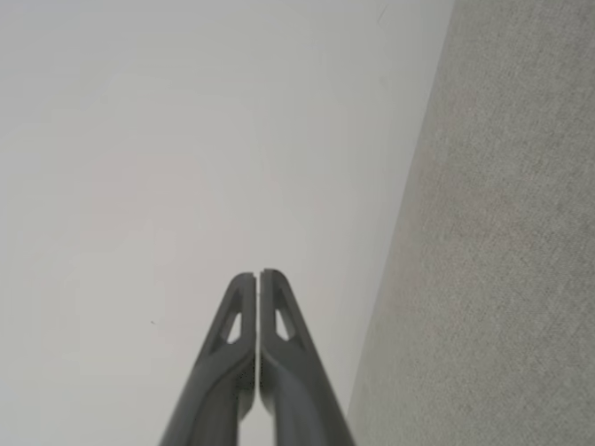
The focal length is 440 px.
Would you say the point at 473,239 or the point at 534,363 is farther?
the point at 473,239

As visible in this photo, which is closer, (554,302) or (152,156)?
(554,302)

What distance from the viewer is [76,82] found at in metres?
0.43

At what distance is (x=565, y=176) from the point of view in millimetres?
203

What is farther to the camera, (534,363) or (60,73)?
(60,73)

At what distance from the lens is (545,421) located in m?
0.21

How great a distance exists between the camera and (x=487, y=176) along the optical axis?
0.886ft

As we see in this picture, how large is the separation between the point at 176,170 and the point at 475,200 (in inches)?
12.80

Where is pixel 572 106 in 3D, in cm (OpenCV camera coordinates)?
(12.0, -5.1, 20.0)

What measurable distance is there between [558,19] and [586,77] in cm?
3.9

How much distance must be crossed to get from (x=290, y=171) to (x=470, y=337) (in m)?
0.28

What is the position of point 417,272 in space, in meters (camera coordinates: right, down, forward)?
(0.099, 0.041, 0.379)

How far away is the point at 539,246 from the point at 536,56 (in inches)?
3.74

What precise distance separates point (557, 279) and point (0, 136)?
51.3 centimetres

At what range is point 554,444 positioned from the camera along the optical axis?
20.8 centimetres

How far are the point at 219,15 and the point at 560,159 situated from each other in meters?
0.34

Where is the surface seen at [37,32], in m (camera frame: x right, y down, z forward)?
(-0.261, -0.193, 0.401)

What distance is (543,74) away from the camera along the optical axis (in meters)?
0.22

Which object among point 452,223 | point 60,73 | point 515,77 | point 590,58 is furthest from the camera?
point 60,73

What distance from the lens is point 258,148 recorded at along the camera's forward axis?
48.5 centimetres

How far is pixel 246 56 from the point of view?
17.28 inches

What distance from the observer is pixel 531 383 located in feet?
0.73

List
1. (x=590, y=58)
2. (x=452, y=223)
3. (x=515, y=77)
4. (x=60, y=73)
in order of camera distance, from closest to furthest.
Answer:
1. (x=590, y=58)
2. (x=515, y=77)
3. (x=452, y=223)
4. (x=60, y=73)
